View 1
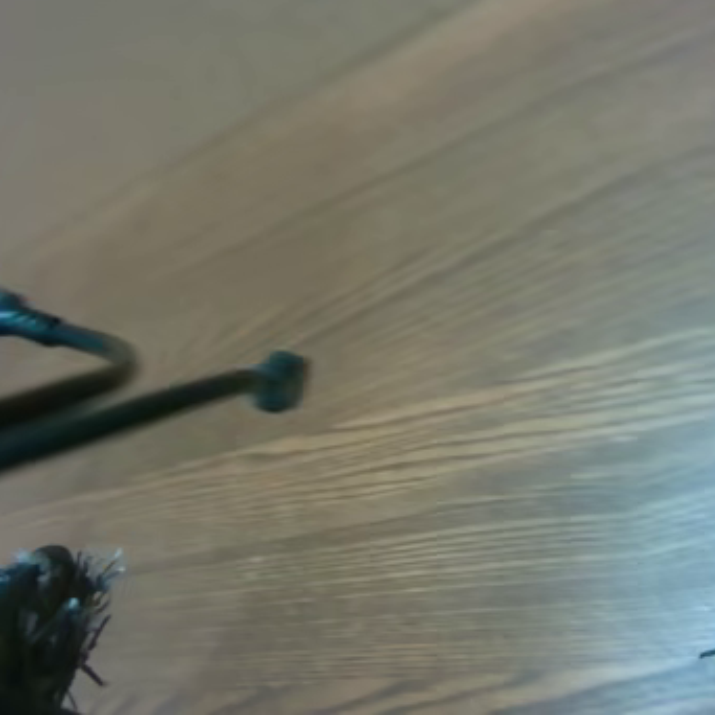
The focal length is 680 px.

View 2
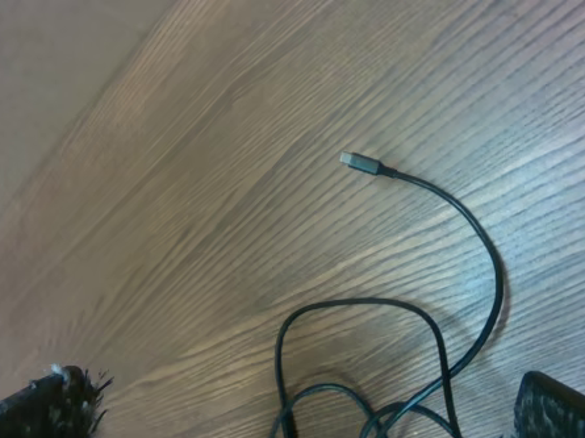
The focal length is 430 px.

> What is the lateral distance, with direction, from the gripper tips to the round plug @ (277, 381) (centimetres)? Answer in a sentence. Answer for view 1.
The side offset from the fingertips to the round plug @ (277, 381) works out to 12.2 centimeters left.
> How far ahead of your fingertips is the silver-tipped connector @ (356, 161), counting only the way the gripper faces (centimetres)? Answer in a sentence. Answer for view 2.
The along-axis distance from the fingertips to the silver-tipped connector @ (356, 161) works out to 26.9 centimeters.
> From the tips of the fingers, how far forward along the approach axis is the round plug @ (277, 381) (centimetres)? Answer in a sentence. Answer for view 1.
The approach-axis offset between the TCP and the round plug @ (277, 381) is 38.9 centimeters.
